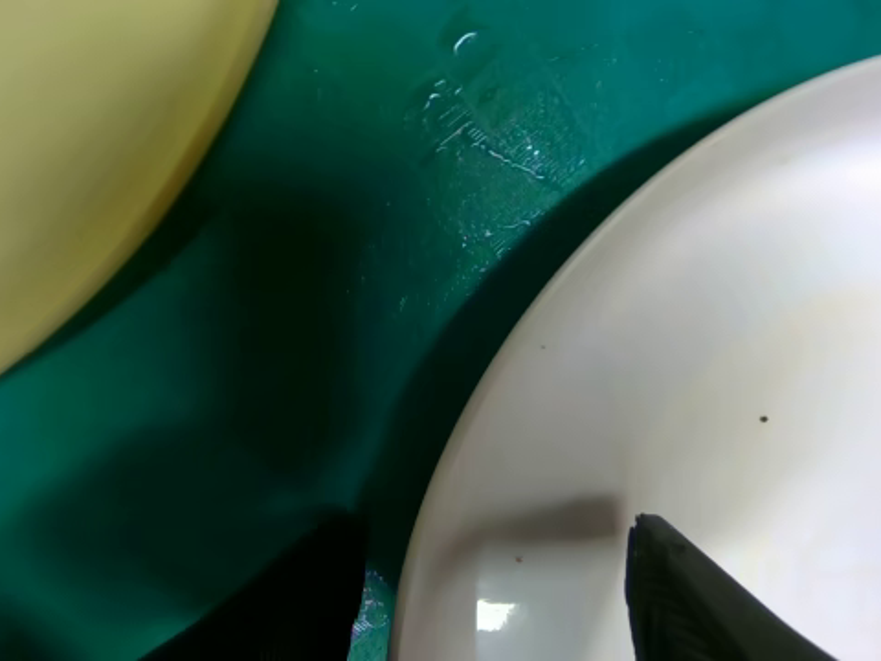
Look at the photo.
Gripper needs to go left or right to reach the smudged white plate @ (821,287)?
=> Right.
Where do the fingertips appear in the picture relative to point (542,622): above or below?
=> Above.
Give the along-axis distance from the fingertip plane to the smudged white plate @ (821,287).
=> 25 mm.
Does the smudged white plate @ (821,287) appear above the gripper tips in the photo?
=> Yes.
